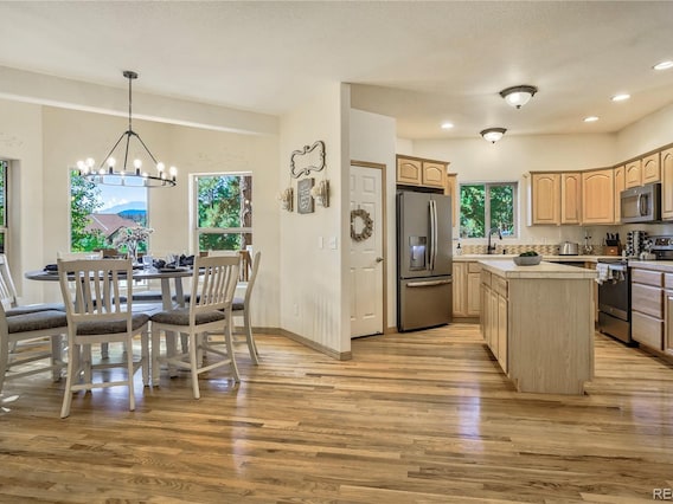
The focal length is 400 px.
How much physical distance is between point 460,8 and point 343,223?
1960 mm

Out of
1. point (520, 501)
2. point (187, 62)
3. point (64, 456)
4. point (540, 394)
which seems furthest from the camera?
point (187, 62)

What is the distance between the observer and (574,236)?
19.0 ft

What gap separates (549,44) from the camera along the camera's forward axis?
3.03m

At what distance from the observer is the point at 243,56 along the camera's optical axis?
10.7 ft

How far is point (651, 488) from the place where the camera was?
176 centimetres

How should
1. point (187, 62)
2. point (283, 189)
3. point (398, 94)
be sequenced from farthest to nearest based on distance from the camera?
point (283, 189)
point (398, 94)
point (187, 62)

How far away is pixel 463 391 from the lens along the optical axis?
2954 mm

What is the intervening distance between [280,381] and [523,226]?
14.7ft

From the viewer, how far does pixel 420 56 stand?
323 cm

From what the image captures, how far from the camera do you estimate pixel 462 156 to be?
6098 mm

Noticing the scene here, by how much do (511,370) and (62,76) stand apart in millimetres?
4550

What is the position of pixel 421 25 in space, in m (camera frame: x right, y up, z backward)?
(0.58, 1.55, -2.74)

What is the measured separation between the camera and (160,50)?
3168mm

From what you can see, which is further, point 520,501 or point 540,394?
point 540,394

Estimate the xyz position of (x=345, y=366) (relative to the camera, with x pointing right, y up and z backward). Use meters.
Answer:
(0.08, -1.03, -3.65)

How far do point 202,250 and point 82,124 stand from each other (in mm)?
1974

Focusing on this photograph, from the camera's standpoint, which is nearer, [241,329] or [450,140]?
[241,329]

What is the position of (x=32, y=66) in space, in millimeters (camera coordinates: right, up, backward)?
(-2574, 1574, -3529)

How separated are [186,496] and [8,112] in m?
4.41

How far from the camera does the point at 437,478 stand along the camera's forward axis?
1.88 m

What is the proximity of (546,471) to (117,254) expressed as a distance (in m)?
4.38

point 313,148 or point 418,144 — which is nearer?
point 313,148
